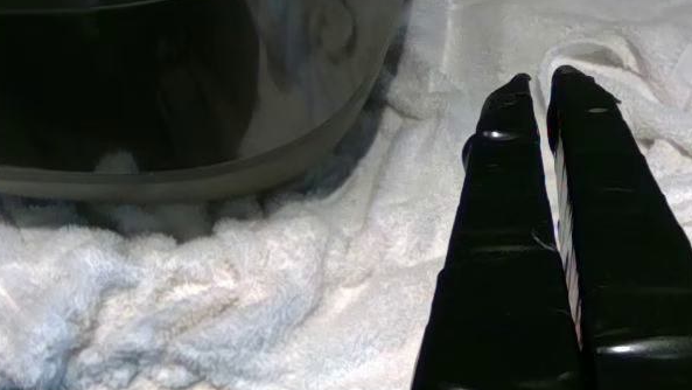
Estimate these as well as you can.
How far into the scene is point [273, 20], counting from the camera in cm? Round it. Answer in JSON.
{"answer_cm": 29}
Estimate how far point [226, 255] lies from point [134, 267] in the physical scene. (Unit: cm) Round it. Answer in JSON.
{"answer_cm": 4}
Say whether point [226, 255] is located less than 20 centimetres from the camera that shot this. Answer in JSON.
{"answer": false}
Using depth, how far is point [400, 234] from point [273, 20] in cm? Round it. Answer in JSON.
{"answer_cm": 12}
